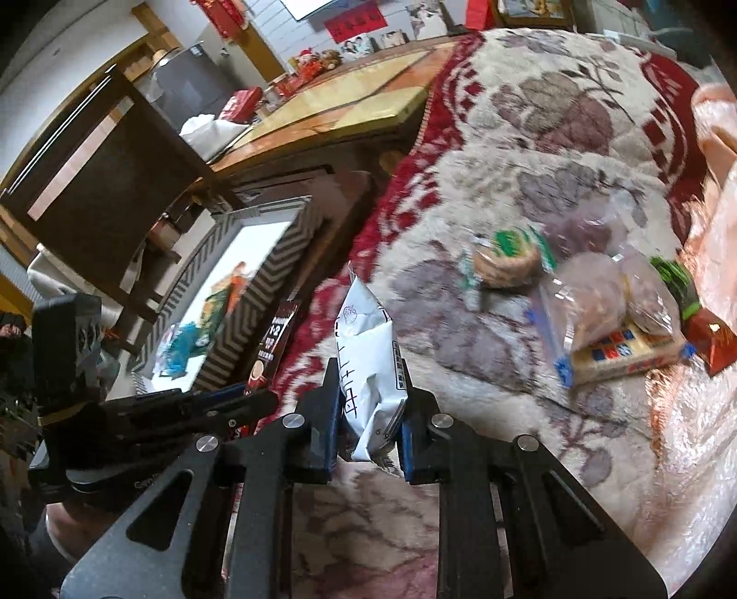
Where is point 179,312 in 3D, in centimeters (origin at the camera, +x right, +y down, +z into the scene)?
(-30.4, 1.7, 39.4)

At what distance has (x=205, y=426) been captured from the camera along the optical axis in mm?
124

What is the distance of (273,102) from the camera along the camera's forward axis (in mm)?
1221

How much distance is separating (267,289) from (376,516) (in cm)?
23.5

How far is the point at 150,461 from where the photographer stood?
82 mm

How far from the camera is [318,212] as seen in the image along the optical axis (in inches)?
12.84

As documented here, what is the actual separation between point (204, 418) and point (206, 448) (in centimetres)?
8.7

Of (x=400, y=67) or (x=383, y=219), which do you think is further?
(x=400, y=67)

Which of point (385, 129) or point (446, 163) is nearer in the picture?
point (446, 163)

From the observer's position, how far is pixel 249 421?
15.4cm

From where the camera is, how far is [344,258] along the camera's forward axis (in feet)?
1.045

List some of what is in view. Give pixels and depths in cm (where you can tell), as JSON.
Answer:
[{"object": "checkered yellow packet", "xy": [621, 355]}, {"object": "green wrapper", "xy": [506, 262], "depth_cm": 17.6}, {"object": "clear bag", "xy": [604, 286]}, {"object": "low table", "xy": [341, 115], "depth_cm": 55.3}, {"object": "dark chair", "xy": [106, 184]}]

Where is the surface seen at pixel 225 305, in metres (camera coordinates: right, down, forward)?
(-0.155, 0.005, 0.290)

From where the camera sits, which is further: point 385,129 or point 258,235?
point 385,129

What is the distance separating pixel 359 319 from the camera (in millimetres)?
102

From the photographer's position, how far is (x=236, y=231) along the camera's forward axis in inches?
17.97

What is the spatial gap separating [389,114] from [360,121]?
0.066m

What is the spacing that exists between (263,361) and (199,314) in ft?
0.870
